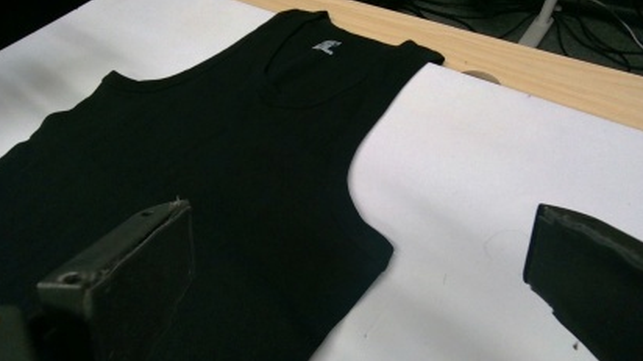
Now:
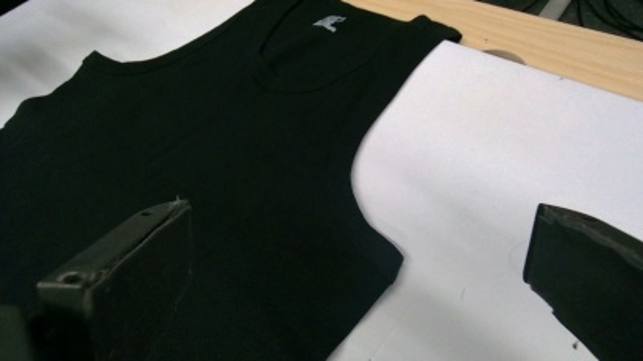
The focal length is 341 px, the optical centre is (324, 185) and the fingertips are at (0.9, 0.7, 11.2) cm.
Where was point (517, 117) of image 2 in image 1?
[492, 130]
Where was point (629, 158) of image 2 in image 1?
[588, 164]
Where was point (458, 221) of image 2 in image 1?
[441, 217]
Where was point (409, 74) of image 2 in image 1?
[398, 91]
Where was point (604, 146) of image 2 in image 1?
[566, 154]
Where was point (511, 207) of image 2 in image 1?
[486, 205]
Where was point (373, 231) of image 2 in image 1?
[368, 227]
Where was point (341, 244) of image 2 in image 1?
[339, 238]
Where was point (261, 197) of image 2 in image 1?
[268, 199]
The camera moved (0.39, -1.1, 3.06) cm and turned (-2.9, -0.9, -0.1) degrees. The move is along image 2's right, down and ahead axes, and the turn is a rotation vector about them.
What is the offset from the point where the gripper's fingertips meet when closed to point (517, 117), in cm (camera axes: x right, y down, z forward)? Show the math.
In image 1: (492, 130)
Lens distortion: small
Without the rotation = (492, 130) rotated by (2.9, 0.9, 0.1) degrees = (500, 112)
Parallax in x = 500 - 517 = -17 px
Pixels from centre = 500 - 324 = 176 px
Depth = (focal length × move right - pixels from centre × move ahead) / parallax = (341 × 0.39 - 176 × 3.06) / (-17) = (132.99 - 538.56) / (-17) = -405.57 / (-17) = 23.9 cm
Right of the camera ≈ 13.7 cm
Down from the camera ≈ -4.8 cm
From the fingertips = (right, down, depth) - fingertips = (13.7, -4.8, 23.9) - (0.9, 0.7, 11.2) = (12.8, -5.5, 12.7) cm
Would the fingertips close on that exact spot? no
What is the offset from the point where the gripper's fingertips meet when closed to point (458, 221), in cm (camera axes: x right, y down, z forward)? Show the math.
In image 1: (441, 217)
Lens distortion: small
Without the rotation = (441, 217) rotated by (2.9, 0.9, 0.1) degrees = (447, 200)
Parallax in y = 200 - 221 = -21 px
Pixels from centre = 200 - 185 = 15 px
Depth = (focal length × move down - pixels from centre × move ahead) / parallax = (341 × (-1.1) - 15 × 3.06) / (-21) = (-375.1 - 45.9) / (-21) = -421 / (-21) = 20.0 cm
Right of the camera = (x - centre x) × depth / focal length = (458 - 324) × 20.0 / 341 = 7.9 cm
Down from the camera = (y - centre y) × depth / focal length = (221 - 185) × 20.0 / 341 = 2.1 cm
From the fingertips = (right, down, depth) - fingertips = (7.9, 2.1, 20.0) - (0.9, 0.7, 11.2) = (7.0, 1.4, 8.8) cm
Would the fingertips close on that exact spot? no
